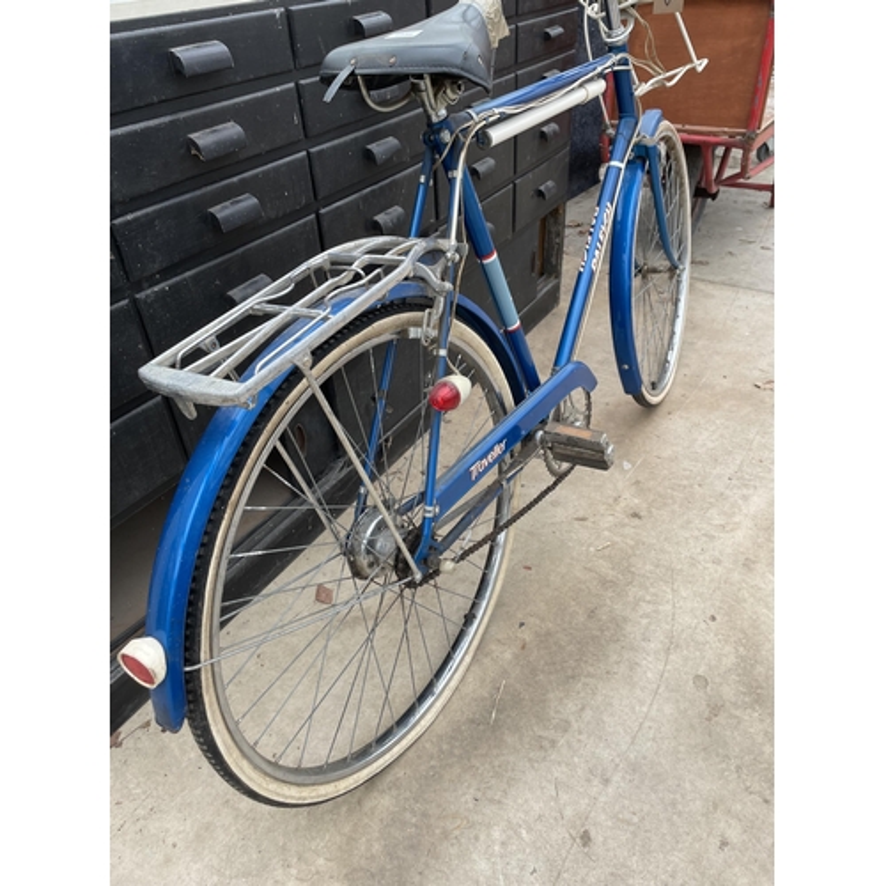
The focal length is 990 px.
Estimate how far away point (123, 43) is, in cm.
121.6
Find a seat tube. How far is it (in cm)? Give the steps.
Position in the image: (491, 268)
Edge pixels: (450, 151), (534, 388)
Apparent size = sqrt((534 - 450)**2 + (388 - 151)**2) = 251 px
True size ~ 36.4 cm
Distance = focal length * true size / apparent size = 990 * 36.4 / 251 = 143.6 cm
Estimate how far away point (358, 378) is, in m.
1.762
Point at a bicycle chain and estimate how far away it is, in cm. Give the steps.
Position in the image: (502, 527)
Edge pixels: (417, 587), (575, 468)
Apparent size = sqrt((575 - 417)**2 + (587 - 468)**2) = 198 px
True size ~ 29.3 cm
Distance = focal length * true size / apparent size = 990 * 29.3 / 198 = 146.5 cm
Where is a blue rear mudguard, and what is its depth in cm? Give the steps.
Position in the image: (206, 495)
Edge pixels: (146, 633), (461, 296)
Apparent size = sqrt((461 - 146)**2 + (633 - 296)**2) = 461 px
True size ~ 50.3 cm
Distance = focal length * true size / apparent size = 990 * 50.3 / 461 = 108.0 cm
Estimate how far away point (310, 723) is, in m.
1.490
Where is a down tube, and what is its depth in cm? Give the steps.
Position in the image: (596, 243)
Edge pixels: (555, 371), (629, 117)
Apparent size = sqrt((629 - 555)**2 + (371 - 117)**2) = 265 px
True size ~ 42.6 cm
Distance = focal length * true size / apparent size = 990 * 42.6 / 265 = 159.1 cm
